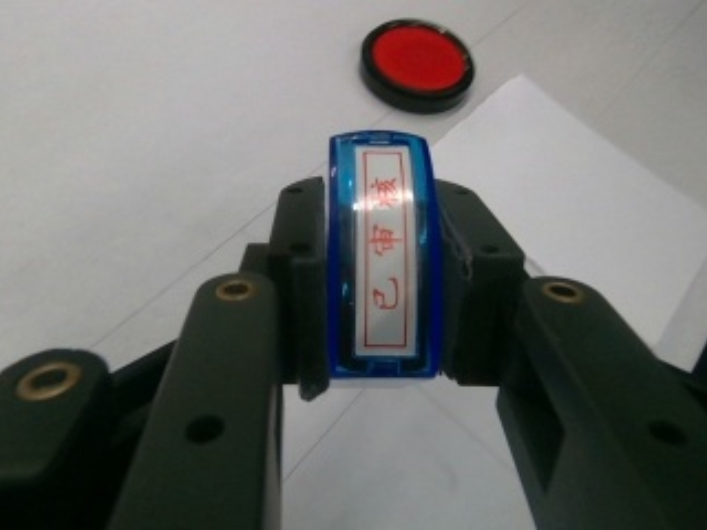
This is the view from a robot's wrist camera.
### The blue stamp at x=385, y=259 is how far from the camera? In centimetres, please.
8.0 centimeters

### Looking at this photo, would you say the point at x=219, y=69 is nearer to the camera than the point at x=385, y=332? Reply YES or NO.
NO

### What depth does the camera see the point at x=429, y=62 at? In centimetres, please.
28.3 centimeters

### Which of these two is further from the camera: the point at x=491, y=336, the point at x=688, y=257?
The point at x=688, y=257

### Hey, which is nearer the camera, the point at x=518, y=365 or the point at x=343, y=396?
The point at x=518, y=365

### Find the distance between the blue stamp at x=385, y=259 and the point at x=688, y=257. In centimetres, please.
24.7 centimeters

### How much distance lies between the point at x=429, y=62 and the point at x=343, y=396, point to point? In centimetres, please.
20.0 centimeters

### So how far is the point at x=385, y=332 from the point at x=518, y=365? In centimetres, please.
2.2 centimeters

